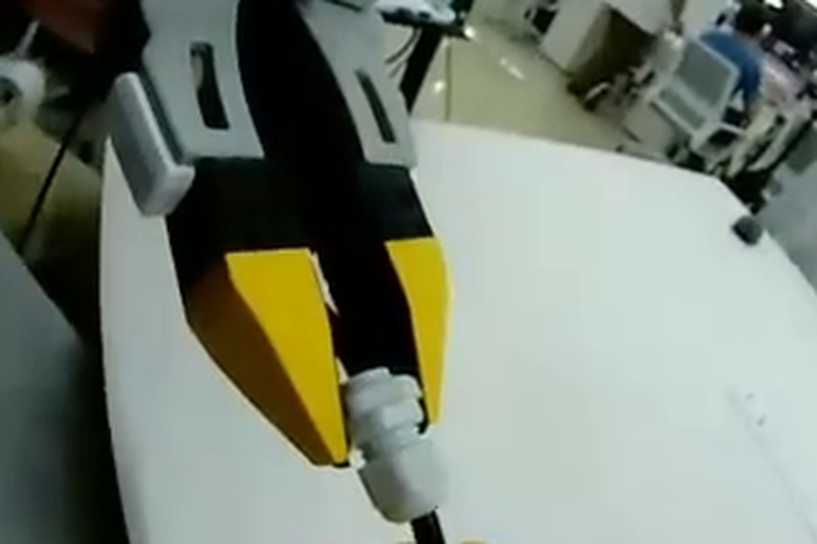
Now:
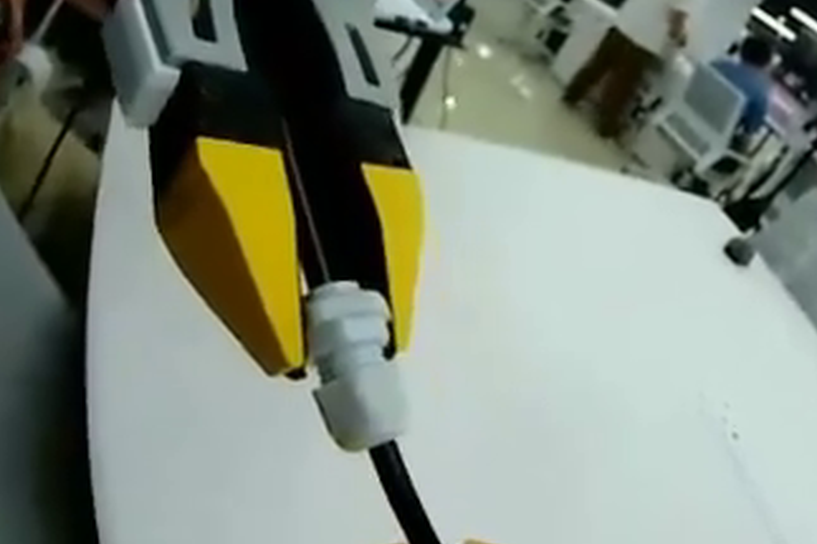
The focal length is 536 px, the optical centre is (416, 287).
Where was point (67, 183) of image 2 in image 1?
[65, 201]
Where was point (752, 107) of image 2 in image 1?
[745, 79]
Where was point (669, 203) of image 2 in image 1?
[675, 186]
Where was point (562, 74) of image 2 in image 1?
[555, 55]
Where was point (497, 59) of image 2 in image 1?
[484, 40]
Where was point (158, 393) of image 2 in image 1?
[185, 426]
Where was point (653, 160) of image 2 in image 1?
[648, 136]
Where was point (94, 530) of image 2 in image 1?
out of view
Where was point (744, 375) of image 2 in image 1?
[762, 357]
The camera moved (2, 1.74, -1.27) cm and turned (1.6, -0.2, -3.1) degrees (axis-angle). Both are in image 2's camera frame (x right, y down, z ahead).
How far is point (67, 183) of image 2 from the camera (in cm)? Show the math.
In image 1: (65, 201)
Lens distortion: too large to triangulate
Estimated depth ≈ 59.2 cm
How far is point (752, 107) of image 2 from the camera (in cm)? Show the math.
In image 1: (745, 79)
Lens distortion: too large to triangulate
Estimated depth ≈ 244.6 cm
